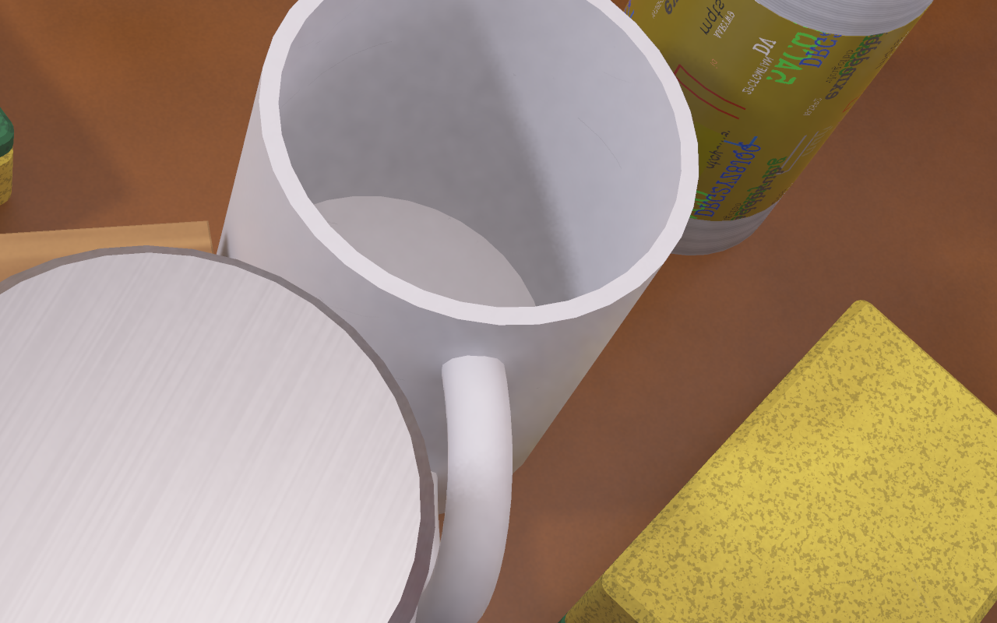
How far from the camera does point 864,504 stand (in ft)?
1.070

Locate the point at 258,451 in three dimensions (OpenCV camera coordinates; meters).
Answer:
(-0.025, 0.014, 0.181)

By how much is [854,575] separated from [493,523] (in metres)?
0.085

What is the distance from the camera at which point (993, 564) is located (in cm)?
32.7

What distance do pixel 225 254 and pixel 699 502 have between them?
9.5 centimetres

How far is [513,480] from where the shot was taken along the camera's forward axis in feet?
1.135

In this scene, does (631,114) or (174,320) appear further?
(631,114)

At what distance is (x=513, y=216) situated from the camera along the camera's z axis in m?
0.353

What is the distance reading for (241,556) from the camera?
175 millimetres

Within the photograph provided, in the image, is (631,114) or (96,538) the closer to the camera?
(96,538)

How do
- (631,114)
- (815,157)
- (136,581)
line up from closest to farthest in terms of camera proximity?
(136,581)
(631,114)
(815,157)

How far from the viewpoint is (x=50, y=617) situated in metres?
0.168

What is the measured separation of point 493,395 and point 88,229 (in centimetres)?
7.7

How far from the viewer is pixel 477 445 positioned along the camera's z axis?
26.6cm

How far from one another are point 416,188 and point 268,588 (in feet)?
0.633

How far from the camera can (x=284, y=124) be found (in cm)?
31.3

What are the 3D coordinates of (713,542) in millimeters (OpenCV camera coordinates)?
(38, 41, 314)

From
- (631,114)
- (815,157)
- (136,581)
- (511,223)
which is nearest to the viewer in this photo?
(136,581)

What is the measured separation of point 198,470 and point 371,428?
0.062 feet

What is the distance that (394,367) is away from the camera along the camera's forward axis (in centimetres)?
28.0

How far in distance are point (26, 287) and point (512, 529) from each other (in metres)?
0.173

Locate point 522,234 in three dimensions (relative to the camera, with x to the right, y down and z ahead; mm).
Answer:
(5, -15, 355)
